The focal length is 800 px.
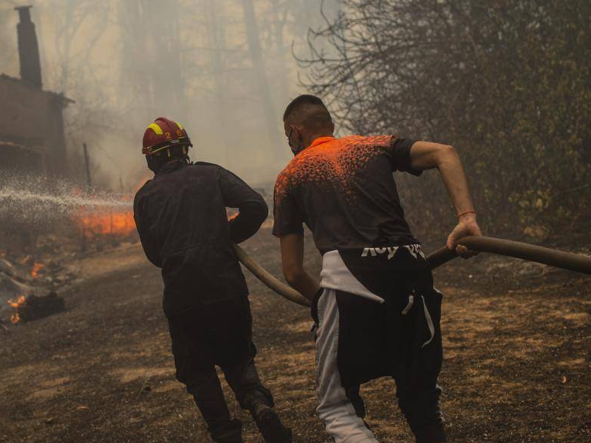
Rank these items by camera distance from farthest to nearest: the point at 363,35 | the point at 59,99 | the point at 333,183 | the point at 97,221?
the point at 59,99 → the point at 97,221 → the point at 363,35 → the point at 333,183

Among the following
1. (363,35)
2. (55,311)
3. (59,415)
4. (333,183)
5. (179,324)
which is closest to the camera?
(333,183)

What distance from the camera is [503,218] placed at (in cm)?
1234

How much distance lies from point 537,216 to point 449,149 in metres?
8.49

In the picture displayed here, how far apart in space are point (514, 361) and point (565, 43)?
6800 mm

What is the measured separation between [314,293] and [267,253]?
1075 centimetres

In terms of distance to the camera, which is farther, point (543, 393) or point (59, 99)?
point (59, 99)

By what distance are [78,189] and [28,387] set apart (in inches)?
769

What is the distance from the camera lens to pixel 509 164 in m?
12.0

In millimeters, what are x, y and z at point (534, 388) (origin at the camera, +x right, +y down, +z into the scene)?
(1563, 1101, 5739)

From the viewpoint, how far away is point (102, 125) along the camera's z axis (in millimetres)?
38537

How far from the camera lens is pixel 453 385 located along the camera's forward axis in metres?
5.97

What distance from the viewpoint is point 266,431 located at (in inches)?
180

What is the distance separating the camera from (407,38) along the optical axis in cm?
1300

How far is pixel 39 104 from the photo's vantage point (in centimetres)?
2409

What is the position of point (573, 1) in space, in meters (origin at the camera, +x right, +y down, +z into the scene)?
(3.89, -3.14, 11.86)

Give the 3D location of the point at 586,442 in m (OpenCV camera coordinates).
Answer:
(1.54, 1.17, 4.68)

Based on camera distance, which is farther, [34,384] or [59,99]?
[59,99]

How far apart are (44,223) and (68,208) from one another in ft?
4.21

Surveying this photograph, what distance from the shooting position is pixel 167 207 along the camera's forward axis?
4.73 meters

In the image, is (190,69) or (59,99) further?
(190,69)

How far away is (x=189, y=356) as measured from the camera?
15.3 ft

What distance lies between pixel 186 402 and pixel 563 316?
346 cm
